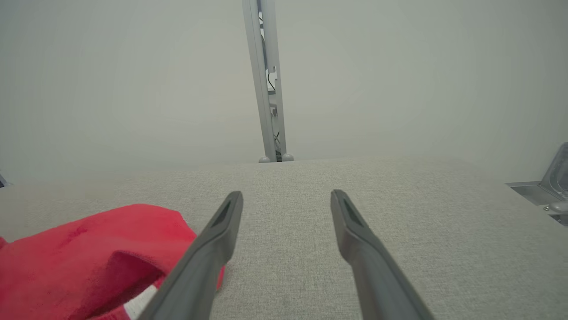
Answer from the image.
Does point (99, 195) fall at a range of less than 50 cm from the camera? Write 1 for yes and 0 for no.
1
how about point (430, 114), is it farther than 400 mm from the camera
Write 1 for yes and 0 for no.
1
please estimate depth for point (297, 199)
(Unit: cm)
Roughly 30.0 cm.
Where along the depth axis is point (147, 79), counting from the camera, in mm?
The depth is 605 mm.
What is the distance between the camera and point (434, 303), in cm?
17.0 cm or so.
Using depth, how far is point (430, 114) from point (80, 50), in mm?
Estimated: 1007 mm.
